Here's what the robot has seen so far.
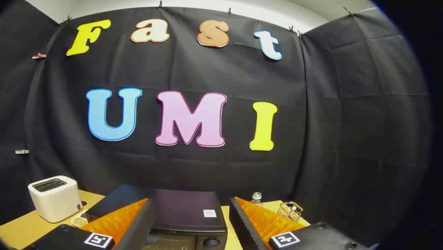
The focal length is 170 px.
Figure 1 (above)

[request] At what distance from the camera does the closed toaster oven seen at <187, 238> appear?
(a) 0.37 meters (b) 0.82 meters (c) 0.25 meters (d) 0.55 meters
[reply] c
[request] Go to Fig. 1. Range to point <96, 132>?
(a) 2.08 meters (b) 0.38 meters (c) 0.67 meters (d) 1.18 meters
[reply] c
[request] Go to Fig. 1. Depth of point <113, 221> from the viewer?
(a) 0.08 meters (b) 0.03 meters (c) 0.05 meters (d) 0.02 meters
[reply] a
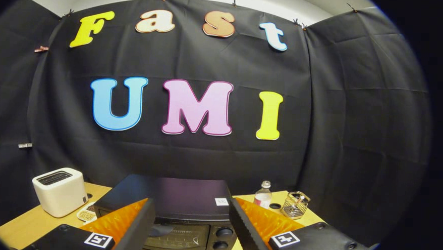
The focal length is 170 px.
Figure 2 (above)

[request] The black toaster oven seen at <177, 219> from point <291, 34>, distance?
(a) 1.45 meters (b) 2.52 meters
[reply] a
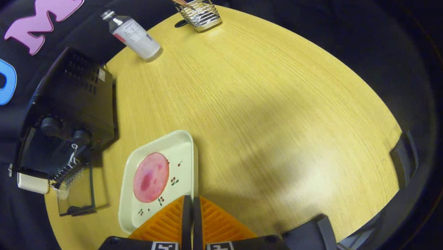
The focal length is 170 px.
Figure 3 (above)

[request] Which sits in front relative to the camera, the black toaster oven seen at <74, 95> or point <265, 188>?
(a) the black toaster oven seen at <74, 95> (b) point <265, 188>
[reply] b
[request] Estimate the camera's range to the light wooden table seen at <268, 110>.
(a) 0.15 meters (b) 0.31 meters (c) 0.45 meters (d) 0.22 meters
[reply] d
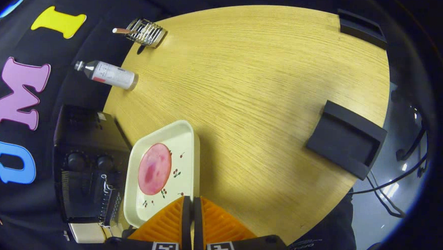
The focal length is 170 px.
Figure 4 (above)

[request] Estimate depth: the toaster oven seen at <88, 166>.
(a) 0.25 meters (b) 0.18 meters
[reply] a
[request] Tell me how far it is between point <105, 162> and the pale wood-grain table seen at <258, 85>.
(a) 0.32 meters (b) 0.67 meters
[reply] a
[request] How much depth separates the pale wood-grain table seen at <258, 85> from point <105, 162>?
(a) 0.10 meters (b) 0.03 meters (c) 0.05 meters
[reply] c
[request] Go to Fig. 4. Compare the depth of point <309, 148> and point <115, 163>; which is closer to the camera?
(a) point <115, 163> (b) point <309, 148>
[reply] b
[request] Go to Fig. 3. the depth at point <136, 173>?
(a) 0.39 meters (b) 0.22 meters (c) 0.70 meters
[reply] b
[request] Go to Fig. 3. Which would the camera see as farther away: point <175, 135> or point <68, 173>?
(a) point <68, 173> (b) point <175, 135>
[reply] a
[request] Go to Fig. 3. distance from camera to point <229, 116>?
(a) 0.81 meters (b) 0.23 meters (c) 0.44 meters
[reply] b
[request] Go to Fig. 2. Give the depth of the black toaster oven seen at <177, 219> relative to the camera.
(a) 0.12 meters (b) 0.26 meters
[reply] b
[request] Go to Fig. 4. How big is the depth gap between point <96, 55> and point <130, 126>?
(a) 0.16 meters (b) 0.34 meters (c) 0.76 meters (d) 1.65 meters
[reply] a
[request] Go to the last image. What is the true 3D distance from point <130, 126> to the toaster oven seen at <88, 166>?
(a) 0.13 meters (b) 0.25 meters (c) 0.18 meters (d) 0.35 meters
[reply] c
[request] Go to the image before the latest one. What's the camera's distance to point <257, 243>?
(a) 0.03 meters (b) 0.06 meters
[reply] b
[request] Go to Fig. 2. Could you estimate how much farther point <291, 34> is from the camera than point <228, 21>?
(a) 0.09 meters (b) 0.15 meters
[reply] b
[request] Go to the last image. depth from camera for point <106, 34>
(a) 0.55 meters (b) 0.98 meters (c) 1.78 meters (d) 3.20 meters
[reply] a
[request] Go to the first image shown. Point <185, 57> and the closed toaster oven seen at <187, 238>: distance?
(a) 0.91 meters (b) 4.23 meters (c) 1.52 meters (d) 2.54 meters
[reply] a
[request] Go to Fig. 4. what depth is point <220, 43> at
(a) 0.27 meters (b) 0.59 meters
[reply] a
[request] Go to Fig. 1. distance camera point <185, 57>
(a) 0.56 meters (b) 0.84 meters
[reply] b
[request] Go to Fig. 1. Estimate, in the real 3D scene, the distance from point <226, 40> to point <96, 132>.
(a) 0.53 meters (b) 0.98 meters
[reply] b
